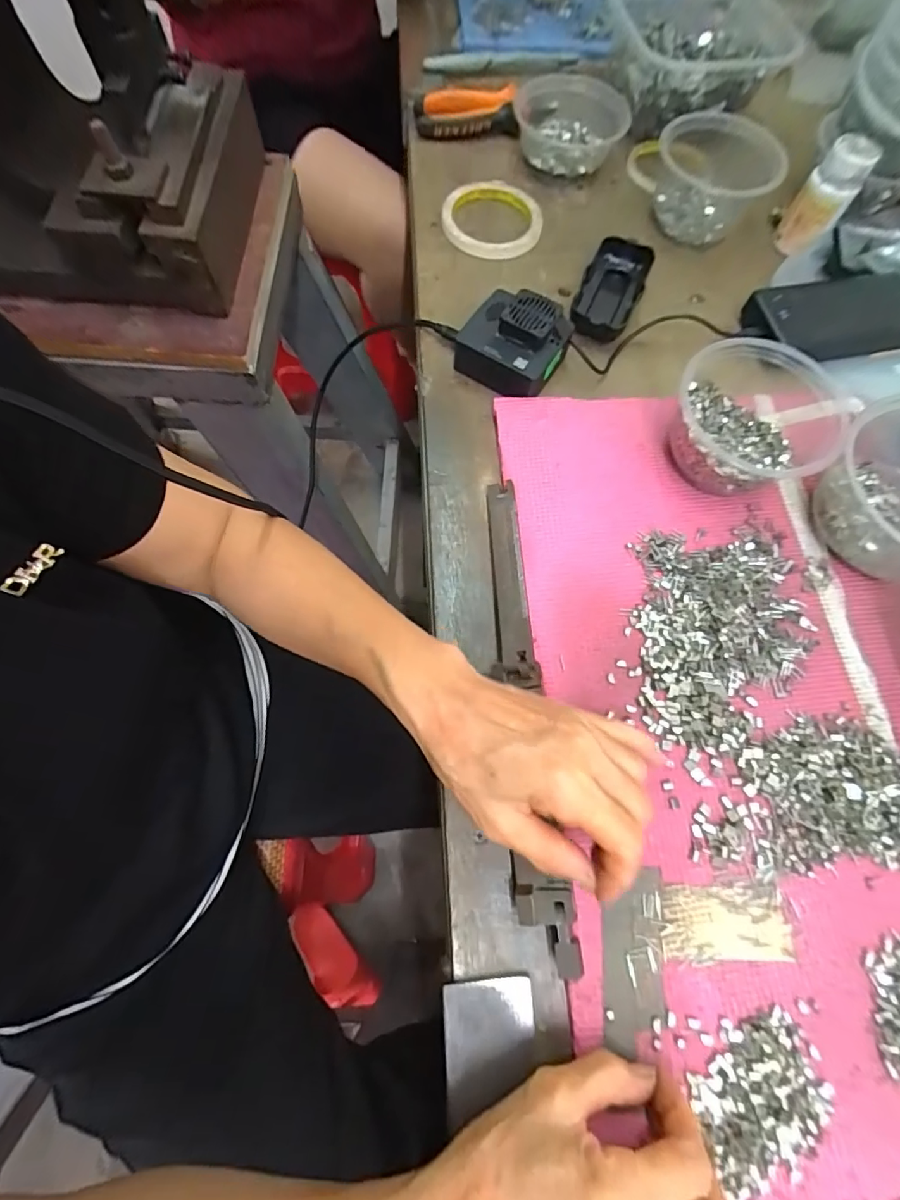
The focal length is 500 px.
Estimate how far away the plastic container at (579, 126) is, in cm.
52.5
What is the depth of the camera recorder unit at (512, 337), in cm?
42.2
